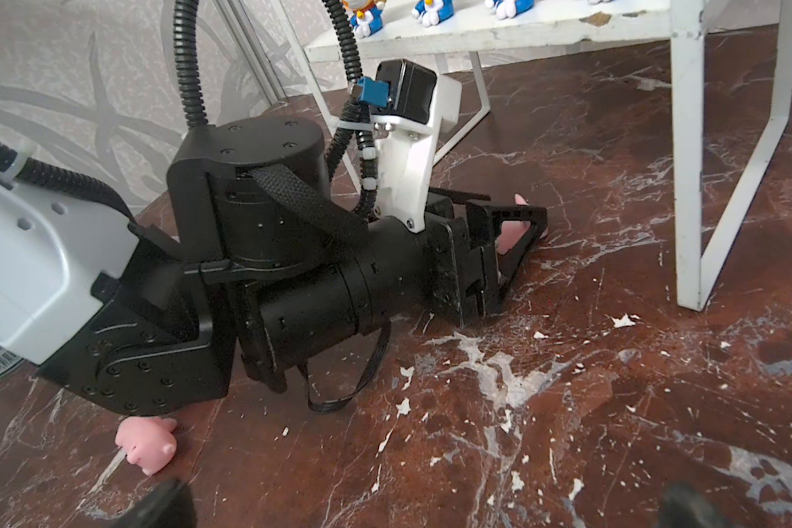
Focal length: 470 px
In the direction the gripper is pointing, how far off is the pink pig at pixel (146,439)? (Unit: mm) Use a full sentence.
Along the gripper's pointing direction, the pink pig at pixel (146,439) lies ahead of the fingertips by 162 millimeters.
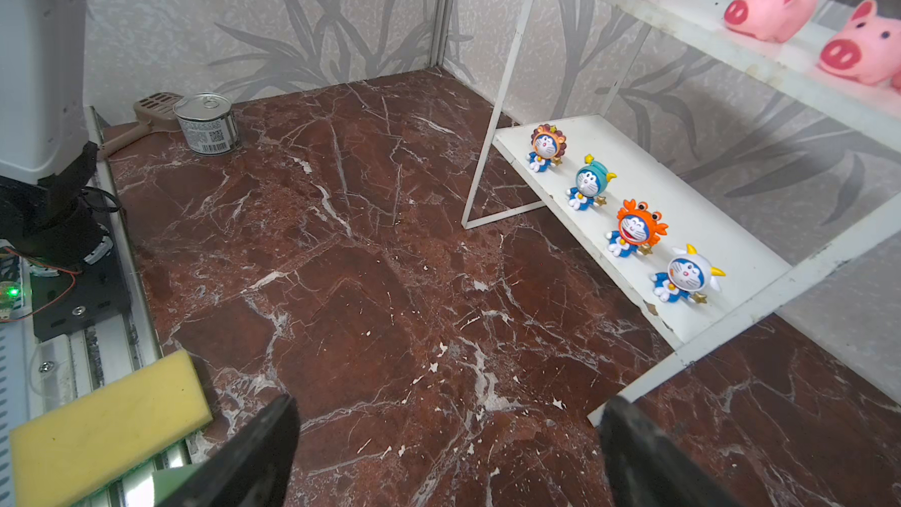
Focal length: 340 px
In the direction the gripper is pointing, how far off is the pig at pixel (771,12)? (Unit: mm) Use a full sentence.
Along the gripper's pointing direction, the pig at pixel (771,12) lies ahead of the fingertips by 166 millimeters.
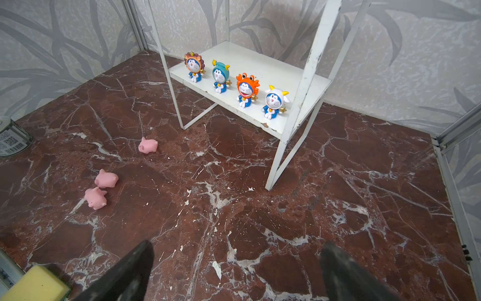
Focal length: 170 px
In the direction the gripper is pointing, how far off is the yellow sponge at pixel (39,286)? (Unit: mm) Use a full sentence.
Along the gripper's pointing direction, the yellow sponge at pixel (39,286) lies ahead of the fingertips by 85 millimeters.
